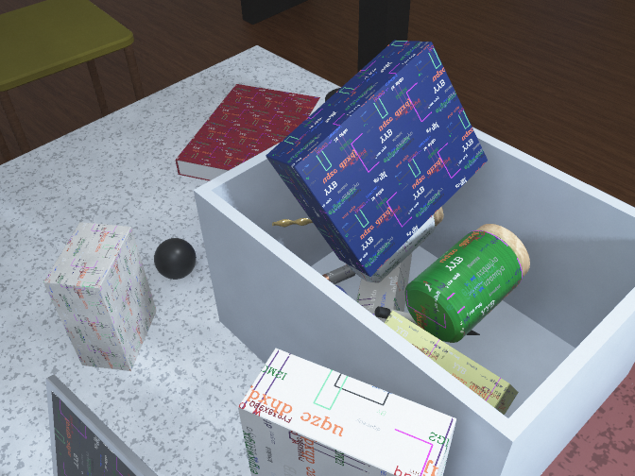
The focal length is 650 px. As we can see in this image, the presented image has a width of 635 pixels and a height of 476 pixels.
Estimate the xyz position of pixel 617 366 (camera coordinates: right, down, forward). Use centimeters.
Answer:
(30.7, 13.2, 67.0)

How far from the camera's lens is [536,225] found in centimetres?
74.4

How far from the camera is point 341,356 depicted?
0.62 m

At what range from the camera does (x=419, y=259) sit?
0.91 metres

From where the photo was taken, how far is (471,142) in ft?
2.24

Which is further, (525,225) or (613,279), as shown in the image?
(525,225)

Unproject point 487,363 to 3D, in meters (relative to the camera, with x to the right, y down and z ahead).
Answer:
(0.203, 0.150, 0.783)

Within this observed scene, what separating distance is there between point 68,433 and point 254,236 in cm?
24.2

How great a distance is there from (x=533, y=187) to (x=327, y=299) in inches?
11.37

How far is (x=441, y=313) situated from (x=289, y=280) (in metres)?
0.15

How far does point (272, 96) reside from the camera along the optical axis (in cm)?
117.1

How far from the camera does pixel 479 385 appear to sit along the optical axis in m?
0.59

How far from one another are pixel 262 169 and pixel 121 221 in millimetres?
353

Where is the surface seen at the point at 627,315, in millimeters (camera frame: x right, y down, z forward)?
(263, 66, 555)

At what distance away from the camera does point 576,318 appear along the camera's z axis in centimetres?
77.0

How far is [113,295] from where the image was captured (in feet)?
2.36

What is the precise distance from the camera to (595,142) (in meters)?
2.24

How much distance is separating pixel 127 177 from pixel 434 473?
77.1cm

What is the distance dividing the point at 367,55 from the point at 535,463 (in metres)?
1.69
